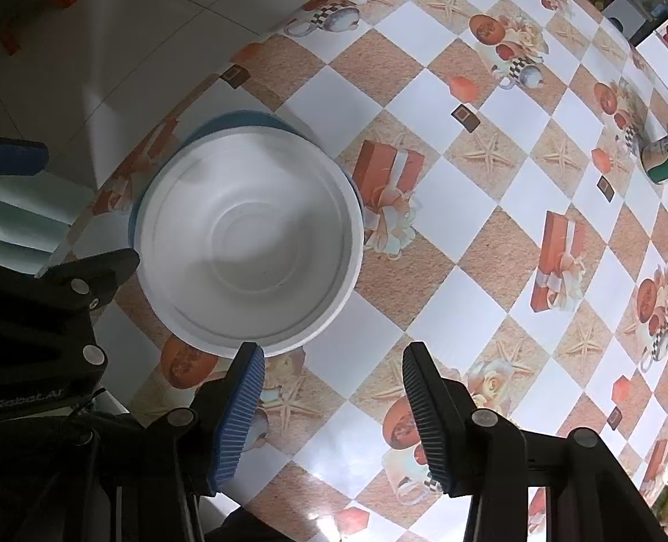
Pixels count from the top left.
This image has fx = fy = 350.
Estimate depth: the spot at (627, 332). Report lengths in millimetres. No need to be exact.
268
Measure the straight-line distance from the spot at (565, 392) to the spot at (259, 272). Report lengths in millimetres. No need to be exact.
288
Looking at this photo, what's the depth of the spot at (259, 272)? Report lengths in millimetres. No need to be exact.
229
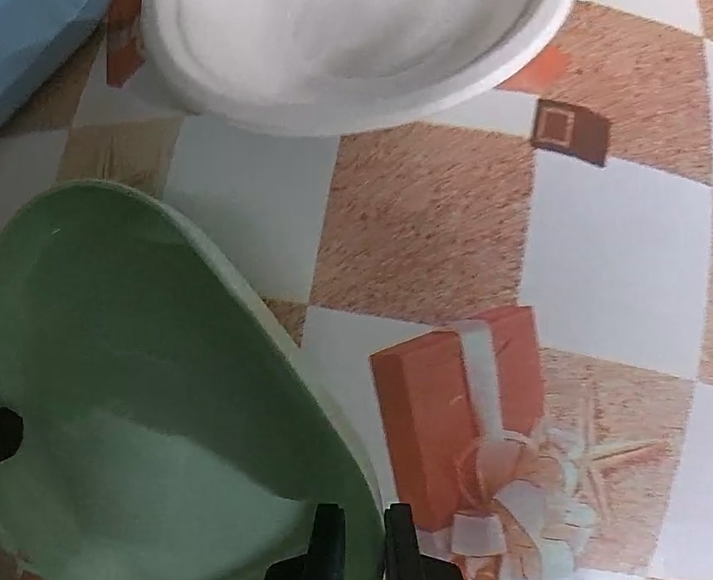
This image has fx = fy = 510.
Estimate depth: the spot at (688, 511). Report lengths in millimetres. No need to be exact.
127
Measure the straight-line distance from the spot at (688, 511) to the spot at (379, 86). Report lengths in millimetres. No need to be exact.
172
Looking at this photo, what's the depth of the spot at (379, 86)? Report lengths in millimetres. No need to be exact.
166
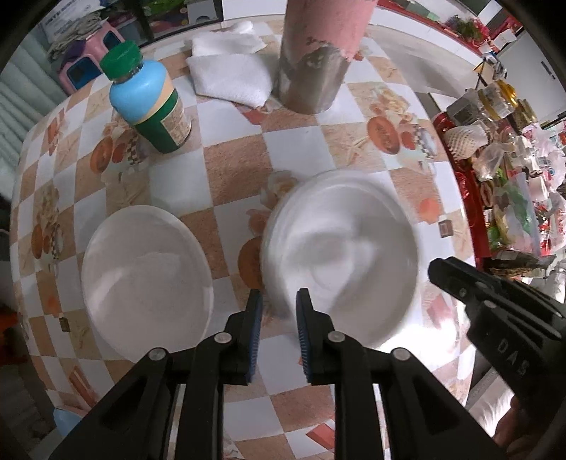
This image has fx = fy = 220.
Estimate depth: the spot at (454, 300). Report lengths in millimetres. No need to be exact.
197
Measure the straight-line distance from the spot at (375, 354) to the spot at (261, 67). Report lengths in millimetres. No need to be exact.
255
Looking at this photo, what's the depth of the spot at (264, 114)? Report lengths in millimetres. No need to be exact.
207
